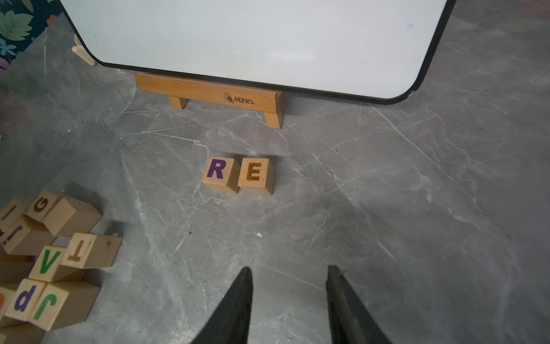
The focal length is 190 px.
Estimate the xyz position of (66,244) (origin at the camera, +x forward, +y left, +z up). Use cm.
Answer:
(23.0, 25.7, -8.5)

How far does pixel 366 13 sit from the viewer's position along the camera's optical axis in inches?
5.62

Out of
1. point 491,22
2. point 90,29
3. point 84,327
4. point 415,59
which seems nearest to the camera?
point 415,59

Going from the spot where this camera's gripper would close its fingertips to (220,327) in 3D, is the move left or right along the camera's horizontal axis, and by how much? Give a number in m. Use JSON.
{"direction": "left", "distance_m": 0.022}

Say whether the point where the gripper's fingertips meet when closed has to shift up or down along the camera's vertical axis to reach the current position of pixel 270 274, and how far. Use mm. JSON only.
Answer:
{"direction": "down", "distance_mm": 45}

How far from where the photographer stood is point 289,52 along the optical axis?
0.574 feet

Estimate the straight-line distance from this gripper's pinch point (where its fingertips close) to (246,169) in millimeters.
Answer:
122

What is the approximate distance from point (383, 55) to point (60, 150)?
45.0 centimetres

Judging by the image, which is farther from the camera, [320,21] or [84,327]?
[84,327]

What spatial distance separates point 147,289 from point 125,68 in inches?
9.97

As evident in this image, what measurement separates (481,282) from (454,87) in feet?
0.653

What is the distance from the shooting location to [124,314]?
0.192 m

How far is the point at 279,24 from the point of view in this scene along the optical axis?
163 millimetres

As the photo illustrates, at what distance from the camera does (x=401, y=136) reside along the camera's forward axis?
0.218m

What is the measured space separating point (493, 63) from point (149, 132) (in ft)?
1.523

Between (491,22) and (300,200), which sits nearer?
(300,200)

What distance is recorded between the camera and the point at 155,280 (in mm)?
200

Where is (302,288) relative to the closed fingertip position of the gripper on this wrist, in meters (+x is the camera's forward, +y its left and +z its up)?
(0.081, -0.017, -0.052)

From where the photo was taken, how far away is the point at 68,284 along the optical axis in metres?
0.195

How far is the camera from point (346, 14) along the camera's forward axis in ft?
0.477

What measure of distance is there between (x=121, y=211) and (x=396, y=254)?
31.0 cm

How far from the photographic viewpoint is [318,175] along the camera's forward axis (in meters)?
0.216

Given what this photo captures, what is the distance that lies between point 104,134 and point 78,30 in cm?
12.6

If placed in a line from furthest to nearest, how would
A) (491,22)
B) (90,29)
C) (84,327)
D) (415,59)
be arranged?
(491,22) → (90,29) → (84,327) → (415,59)

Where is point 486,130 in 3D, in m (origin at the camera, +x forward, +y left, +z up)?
(0.206, -0.218, 0.037)

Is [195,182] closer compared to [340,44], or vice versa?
[340,44]

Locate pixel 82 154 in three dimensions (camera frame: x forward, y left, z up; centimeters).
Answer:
(28.6, 29.8, 1.8)
